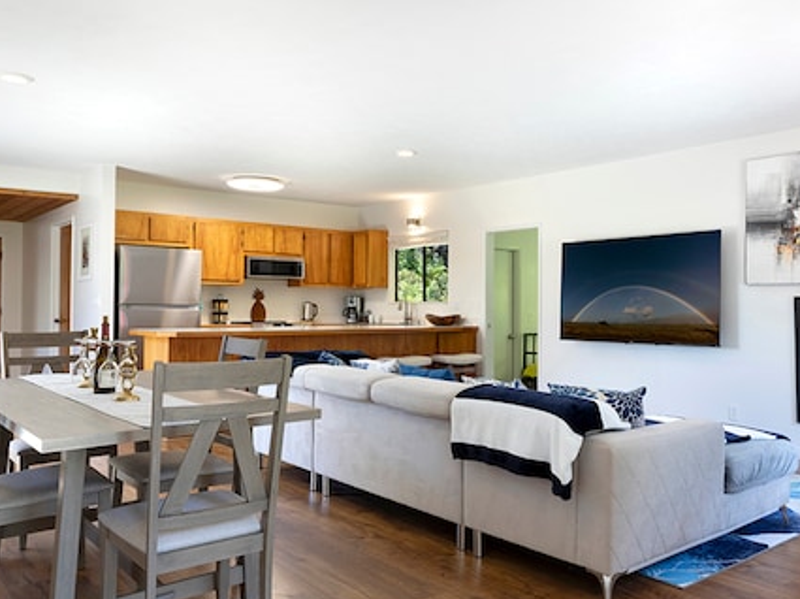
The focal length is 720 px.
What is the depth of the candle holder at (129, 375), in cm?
290.8
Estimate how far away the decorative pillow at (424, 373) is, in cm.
398.4
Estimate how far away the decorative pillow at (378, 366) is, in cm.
439.1
